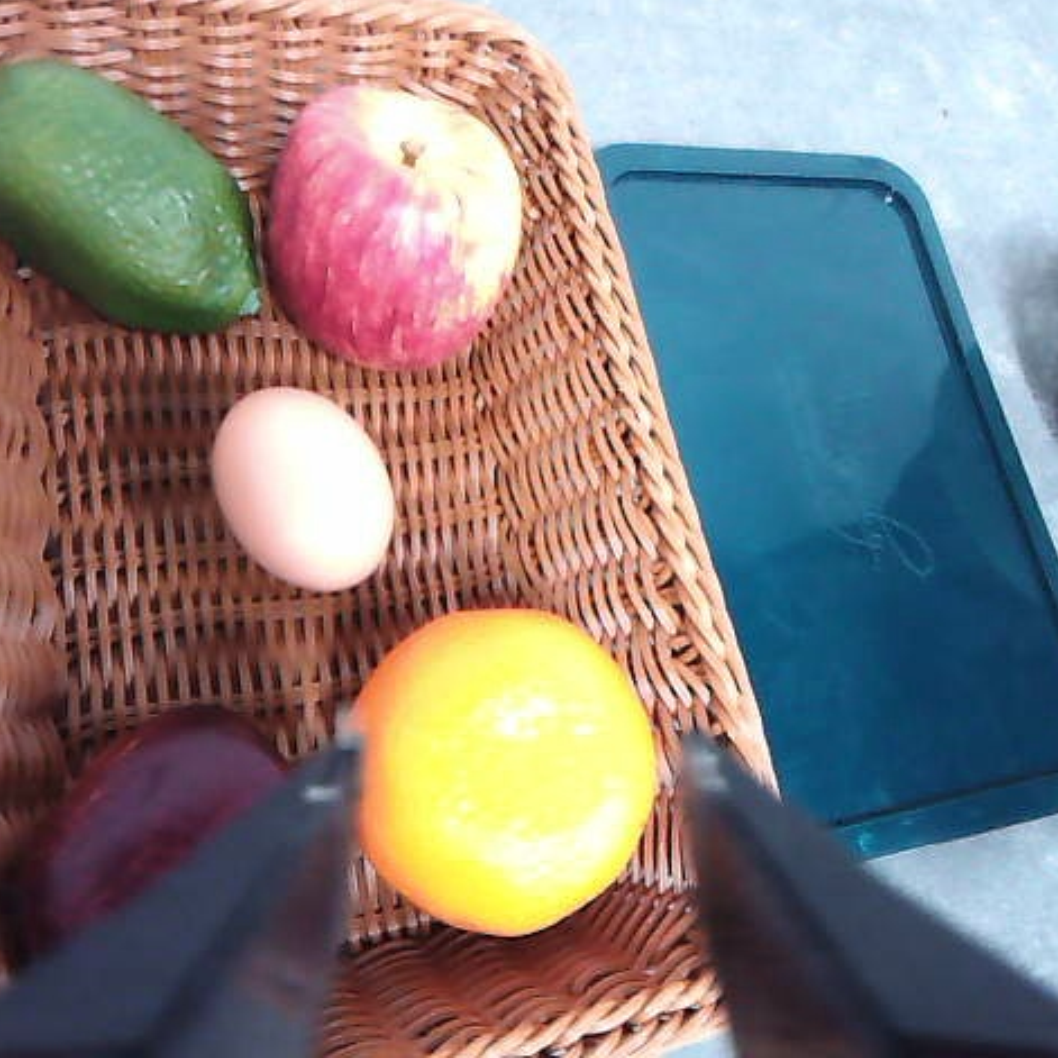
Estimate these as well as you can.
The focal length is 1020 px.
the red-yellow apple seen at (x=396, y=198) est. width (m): 0.067
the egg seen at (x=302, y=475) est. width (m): 0.043
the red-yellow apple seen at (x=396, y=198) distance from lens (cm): 26.2
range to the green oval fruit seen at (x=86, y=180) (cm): 25.6
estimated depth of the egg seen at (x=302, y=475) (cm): 26.0
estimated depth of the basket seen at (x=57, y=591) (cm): 27.0
